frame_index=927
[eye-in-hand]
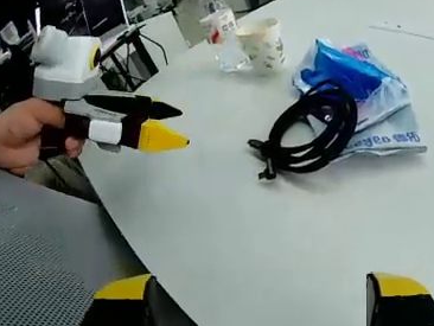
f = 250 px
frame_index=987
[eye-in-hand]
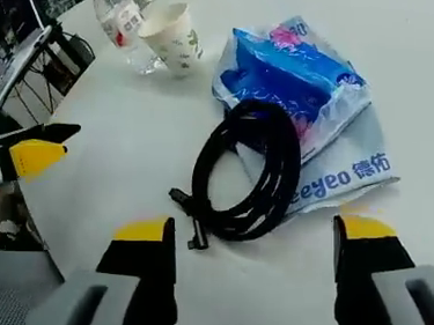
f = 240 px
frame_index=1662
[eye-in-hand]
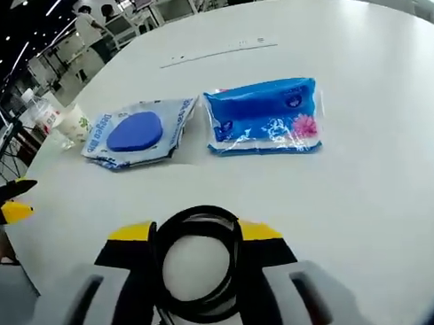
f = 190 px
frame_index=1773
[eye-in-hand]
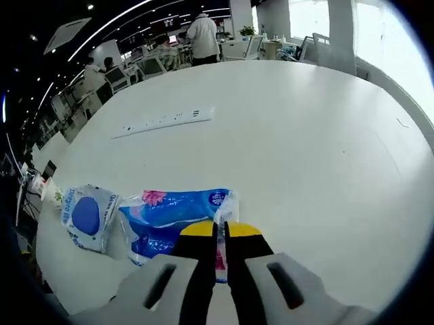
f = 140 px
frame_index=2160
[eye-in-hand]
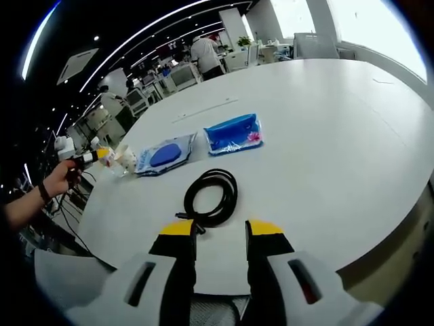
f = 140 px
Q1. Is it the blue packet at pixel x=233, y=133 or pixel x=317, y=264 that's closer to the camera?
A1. Pixel x=317, y=264.

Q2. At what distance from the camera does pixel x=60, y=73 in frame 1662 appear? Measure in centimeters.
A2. 340.5 centimetres.

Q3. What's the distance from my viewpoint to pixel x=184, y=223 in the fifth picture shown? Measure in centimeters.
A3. 9.7 centimetres.

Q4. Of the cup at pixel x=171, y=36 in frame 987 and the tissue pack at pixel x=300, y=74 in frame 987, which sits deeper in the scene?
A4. The cup.

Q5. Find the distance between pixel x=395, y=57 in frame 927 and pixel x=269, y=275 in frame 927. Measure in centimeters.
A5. 36.5 centimetres.

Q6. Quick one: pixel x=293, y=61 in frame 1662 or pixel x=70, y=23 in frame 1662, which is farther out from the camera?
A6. Pixel x=70, y=23 in frame 1662.

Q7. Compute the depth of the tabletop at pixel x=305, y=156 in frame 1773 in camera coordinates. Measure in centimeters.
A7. 19.7 centimetres.

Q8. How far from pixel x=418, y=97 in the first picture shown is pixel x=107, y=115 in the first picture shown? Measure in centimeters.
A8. 34.3 centimetres.

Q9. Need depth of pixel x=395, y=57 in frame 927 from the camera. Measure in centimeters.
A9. 29.2 centimetres.

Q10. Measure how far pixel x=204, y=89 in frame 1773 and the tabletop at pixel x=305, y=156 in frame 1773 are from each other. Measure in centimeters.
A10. 36.2 centimetres.

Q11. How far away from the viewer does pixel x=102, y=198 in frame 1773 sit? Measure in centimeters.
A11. 18.0 centimetres.

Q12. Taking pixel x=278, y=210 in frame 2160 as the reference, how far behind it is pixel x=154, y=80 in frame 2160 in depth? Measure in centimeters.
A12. 276.8 centimetres.

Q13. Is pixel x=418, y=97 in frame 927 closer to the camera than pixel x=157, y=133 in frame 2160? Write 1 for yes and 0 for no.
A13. 1

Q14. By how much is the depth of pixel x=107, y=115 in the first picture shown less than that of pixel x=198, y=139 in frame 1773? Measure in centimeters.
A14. 4.4 centimetres.

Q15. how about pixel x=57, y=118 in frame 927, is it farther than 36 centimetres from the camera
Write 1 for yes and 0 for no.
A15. 0

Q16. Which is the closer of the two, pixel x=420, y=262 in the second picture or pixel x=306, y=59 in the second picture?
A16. Pixel x=420, y=262 in the second picture.

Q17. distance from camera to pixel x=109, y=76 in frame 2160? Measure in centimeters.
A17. 337.1 centimetres.

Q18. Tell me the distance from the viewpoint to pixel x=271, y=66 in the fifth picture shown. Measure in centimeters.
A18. 80.1 centimetres.

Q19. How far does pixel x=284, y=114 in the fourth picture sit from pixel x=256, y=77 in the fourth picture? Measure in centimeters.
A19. 25.8 centimetres.

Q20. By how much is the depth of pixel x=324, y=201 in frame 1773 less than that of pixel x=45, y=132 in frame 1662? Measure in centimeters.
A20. 13.7 centimetres.

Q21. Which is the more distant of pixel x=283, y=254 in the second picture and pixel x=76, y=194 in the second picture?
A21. Pixel x=76, y=194 in the second picture.

